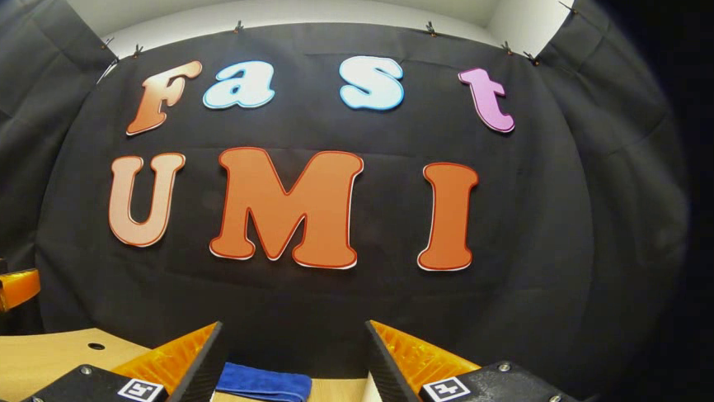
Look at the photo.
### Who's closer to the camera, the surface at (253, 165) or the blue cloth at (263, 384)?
Going with the blue cloth at (263, 384).

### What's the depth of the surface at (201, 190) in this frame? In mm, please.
Somewhere near 550 mm.

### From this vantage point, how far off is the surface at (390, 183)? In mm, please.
It's 595 mm away.

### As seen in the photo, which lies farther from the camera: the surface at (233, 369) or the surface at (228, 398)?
The surface at (233, 369) is more distant.

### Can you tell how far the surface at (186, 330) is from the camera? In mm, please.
Maybe 470 mm.

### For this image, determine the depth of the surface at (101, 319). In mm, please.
Close to 424 mm.

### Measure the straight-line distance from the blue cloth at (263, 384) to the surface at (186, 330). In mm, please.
Straight line: 245 mm.

